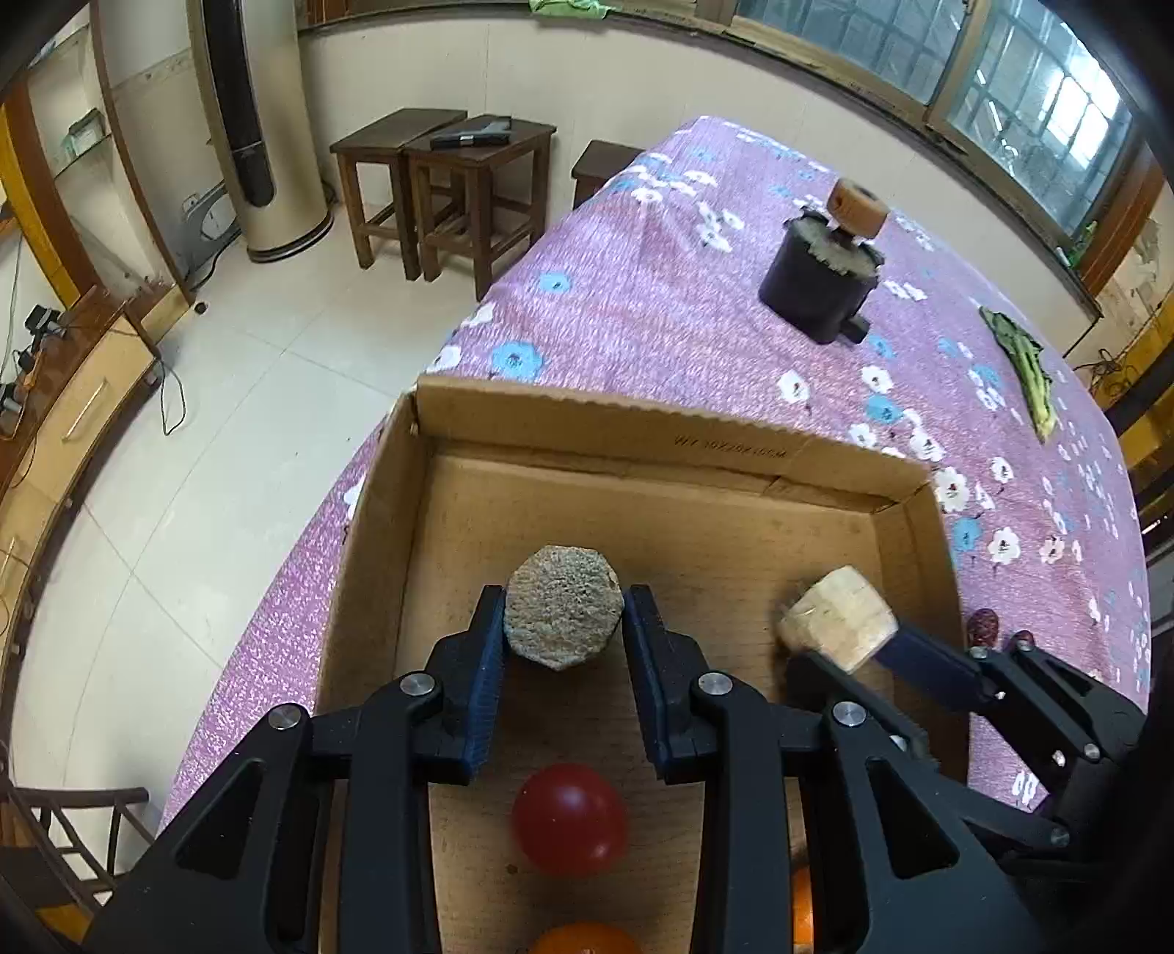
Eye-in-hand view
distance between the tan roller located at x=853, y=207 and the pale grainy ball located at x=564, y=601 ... 23.1 cm.
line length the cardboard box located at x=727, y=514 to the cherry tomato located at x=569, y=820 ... 11.6 cm.
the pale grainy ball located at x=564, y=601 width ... 2.8 cm.
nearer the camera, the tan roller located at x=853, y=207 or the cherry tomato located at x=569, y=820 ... The cherry tomato.
